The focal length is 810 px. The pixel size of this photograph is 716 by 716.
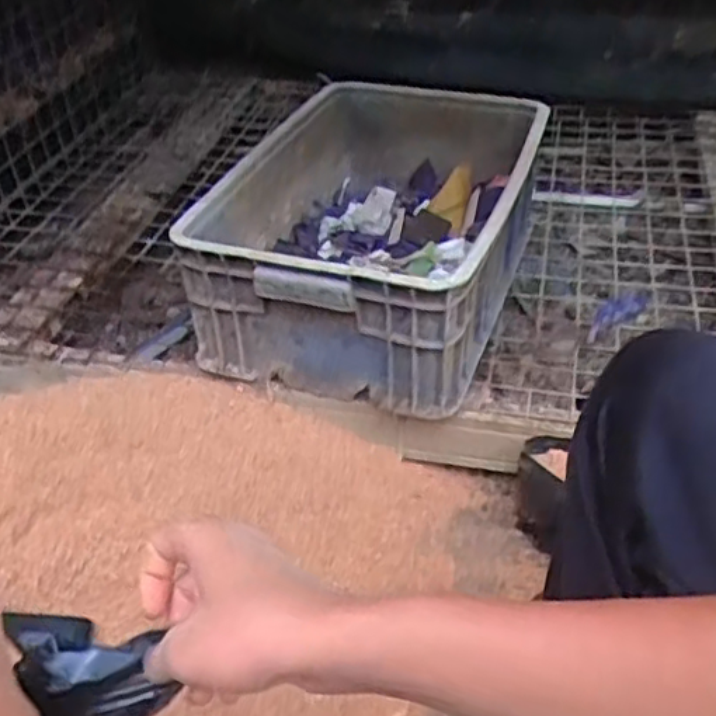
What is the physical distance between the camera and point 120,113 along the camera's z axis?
63.17 inches

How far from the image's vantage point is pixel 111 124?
158.5 centimetres

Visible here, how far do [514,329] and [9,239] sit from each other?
829 mm

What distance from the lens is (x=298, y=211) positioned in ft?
3.781

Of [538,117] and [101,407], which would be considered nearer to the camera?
[101,407]

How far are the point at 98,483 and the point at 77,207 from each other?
28.54 inches

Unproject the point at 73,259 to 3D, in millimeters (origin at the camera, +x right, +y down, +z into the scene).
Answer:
(-416, -145, 1193)

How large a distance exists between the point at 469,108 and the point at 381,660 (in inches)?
39.95

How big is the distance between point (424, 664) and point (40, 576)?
53.6 cm

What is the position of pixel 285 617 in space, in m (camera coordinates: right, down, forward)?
(-0.032, 0.115, 0.360)

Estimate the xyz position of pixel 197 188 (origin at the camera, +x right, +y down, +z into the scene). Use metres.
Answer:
(-0.284, -0.299, 1.436)

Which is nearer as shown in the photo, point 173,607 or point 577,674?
point 577,674

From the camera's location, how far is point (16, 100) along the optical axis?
137.7cm

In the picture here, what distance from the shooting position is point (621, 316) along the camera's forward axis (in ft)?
3.487

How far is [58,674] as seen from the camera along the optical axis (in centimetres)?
38.7

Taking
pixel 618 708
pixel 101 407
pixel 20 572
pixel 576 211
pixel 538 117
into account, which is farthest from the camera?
pixel 576 211

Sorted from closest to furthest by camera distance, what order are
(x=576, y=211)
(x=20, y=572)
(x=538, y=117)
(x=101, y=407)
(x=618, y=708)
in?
(x=618, y=708) < (x=20, y=572) < (x=101, y=407) < (x=538, y=117) < (x=576, y=211)

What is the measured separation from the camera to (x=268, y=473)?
88.7cm

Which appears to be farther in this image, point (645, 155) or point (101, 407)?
point (645, 155)

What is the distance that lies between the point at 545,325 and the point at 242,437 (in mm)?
485

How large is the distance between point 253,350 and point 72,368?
258 millimetres

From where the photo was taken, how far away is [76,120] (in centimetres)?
152.0

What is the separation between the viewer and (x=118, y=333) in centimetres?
131.2
